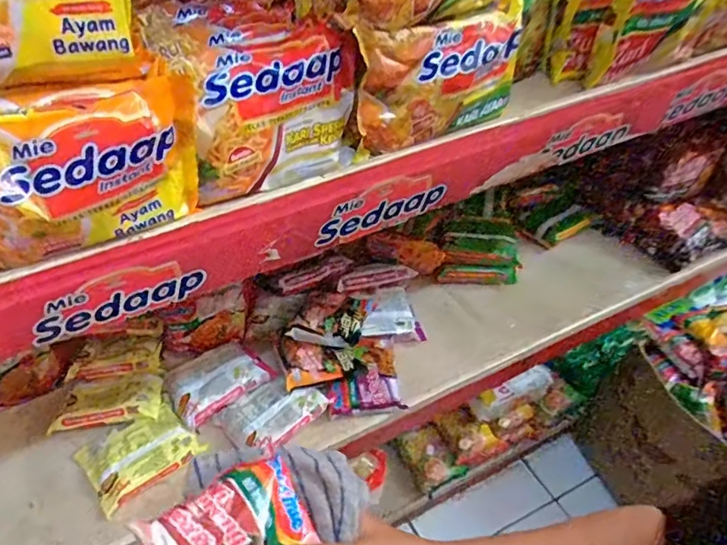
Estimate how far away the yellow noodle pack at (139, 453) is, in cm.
65.6
